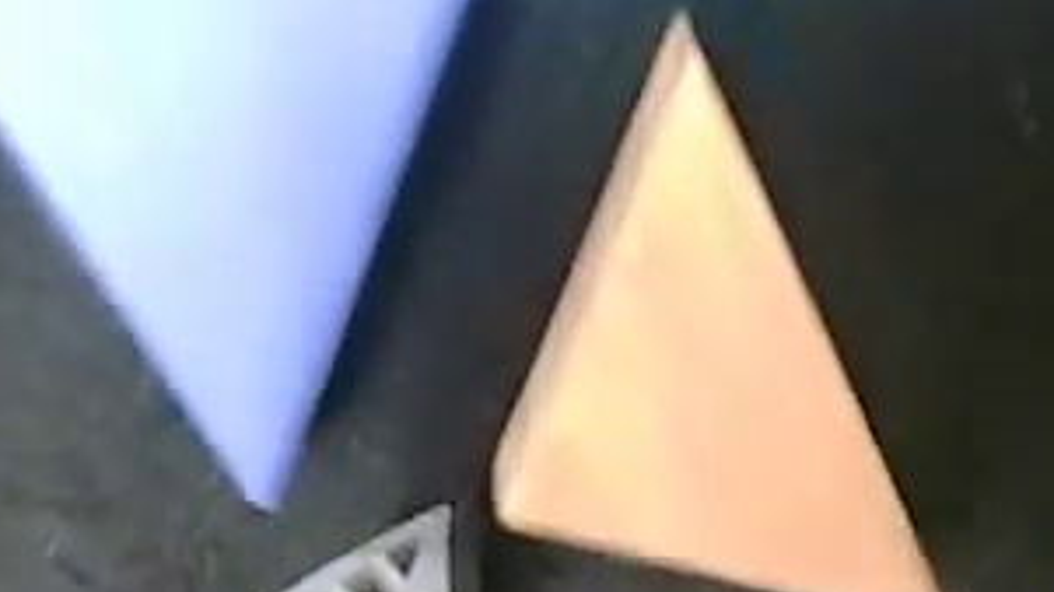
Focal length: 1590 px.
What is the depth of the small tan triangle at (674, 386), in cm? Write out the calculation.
Real size ≈ 2.5 cm
Opposite edges: (492, 466), (819, 323)
Size in pixels = √((819 - 492)² + (466 - 323)²) = 357 px
Depth = focal length × real size / size in pixels = 1590 × 2.5 / 357 = 11.1 cm
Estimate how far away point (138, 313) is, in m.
0.098
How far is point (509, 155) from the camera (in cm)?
10.2
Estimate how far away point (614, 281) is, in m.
0.103
